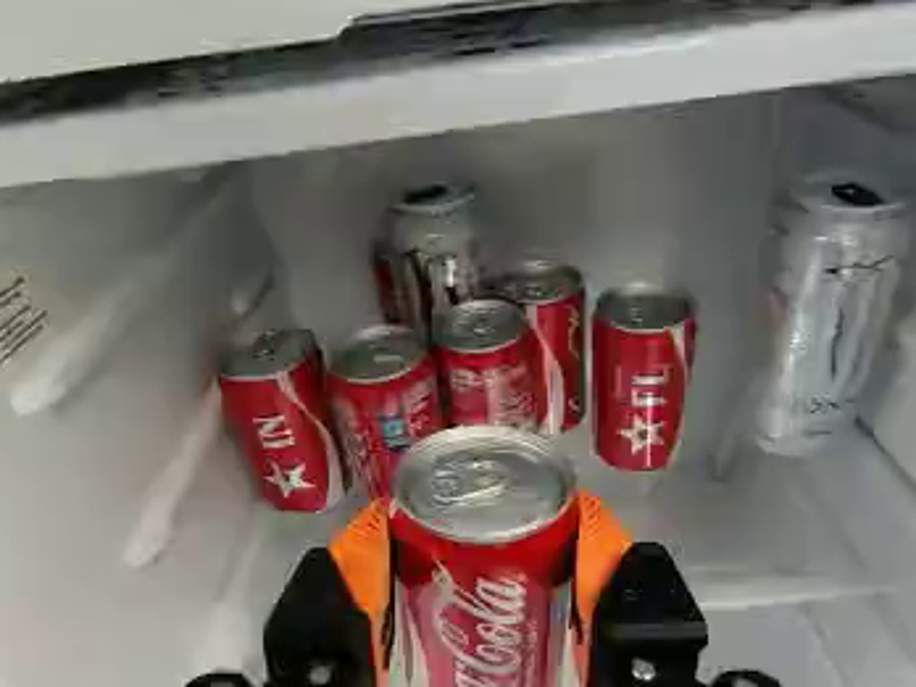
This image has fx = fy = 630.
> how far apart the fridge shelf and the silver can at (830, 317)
25.8 centimetres
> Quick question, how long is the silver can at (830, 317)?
15.4 centimetres
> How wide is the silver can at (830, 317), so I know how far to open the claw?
5.5 centimetres
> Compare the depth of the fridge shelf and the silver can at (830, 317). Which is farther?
the fridge shelf
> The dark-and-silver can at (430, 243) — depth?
36.3 centimetres
